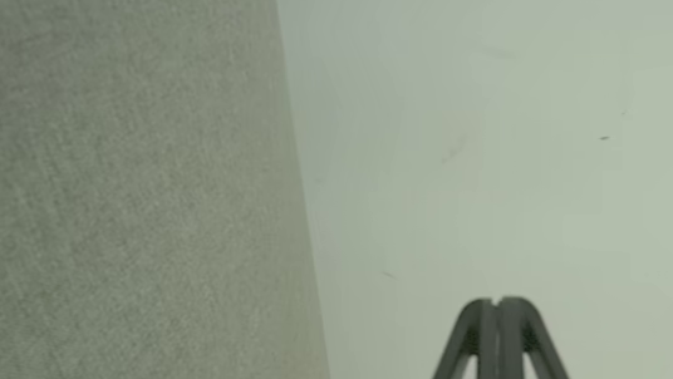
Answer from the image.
Between the spot at (450, 220) and the spot at (112, 97), the one closer to the camera is the spot at (112, 97).
The estimated depth of the spot at (285, 183) from the camera is 0.359 m.
From the viewpoint of this photo, the spot at (156, 160) is 0.228 m away.
The distance from the spot at (69, 277) to the spot at (38, 43) is 0.063 m.
From the viewpoint of this photo, the spot at (48, 298) is 0.179 m away.
A straight line from the spot at (48, 298) to the spot at (156, 160) would be 0.064 m long.
